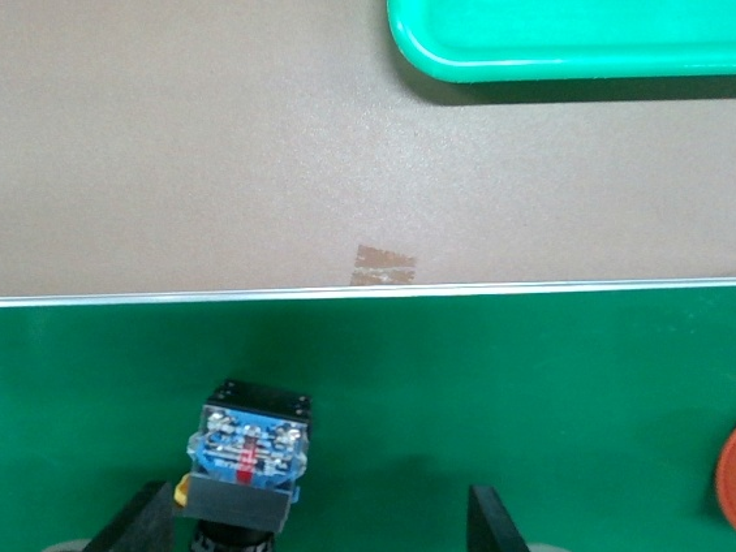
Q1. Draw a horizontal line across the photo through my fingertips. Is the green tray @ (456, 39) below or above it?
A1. The green tray @ (456, 39) appears above the fingertips in the photo.

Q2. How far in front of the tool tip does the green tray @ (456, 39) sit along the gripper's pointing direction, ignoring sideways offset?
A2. The green tray @ (456, 39): 8.4 cm.

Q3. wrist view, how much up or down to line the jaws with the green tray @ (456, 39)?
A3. That's 17.6 cm up, gripper frame.

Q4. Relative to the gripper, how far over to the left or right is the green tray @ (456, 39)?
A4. 5.6 cm to the right, roughly.

